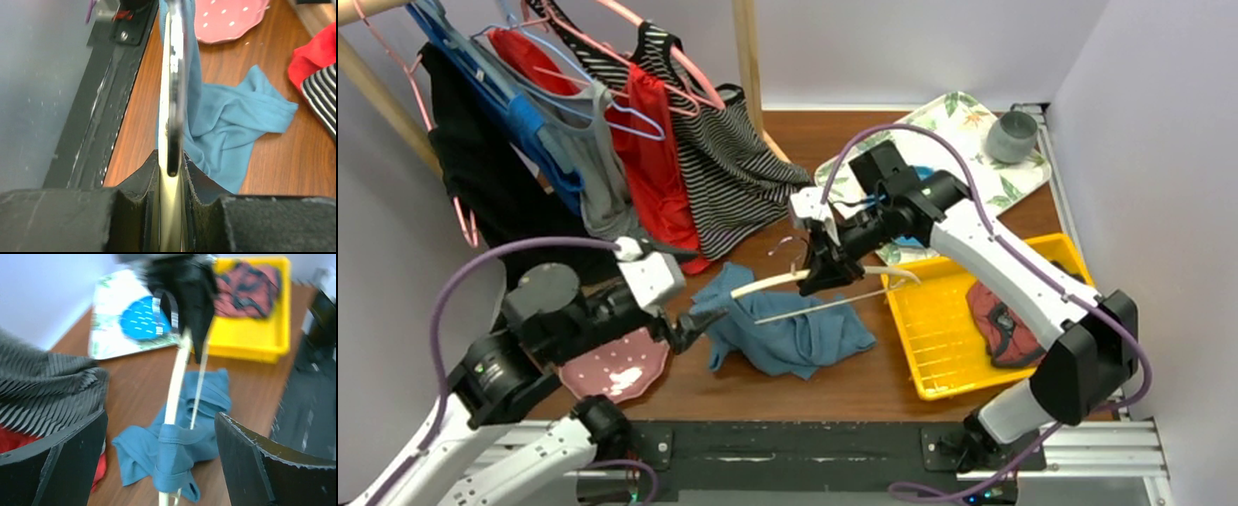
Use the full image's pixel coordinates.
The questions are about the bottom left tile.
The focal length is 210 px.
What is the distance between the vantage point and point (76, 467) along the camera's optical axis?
99mm

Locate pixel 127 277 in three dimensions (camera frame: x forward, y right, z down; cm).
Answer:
(80.7, -17.3, -41.2)

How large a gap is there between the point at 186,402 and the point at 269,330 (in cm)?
31.7

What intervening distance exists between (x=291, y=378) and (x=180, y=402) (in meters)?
0.264

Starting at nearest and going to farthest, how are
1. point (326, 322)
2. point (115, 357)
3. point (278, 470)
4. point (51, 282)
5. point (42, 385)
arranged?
point (278, 470), point (42, 385), point (326, 322), point (115, 357), point (51, 282)

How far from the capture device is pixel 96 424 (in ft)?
0.415

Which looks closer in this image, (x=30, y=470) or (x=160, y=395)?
(x=30, y=470)

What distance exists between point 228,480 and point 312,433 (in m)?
0.385

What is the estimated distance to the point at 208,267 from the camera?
210 mm

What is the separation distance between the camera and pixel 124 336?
25.19 inches

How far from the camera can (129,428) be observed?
1.482 feet

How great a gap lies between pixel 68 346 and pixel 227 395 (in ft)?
1.763

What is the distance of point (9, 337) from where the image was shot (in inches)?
12.38

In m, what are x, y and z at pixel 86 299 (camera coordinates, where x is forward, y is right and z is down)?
(0.792, -0.329, -0.321)

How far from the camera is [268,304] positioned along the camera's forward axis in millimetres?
581

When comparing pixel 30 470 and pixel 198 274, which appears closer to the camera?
pixel 30 470

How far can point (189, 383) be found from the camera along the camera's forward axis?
1.573ft
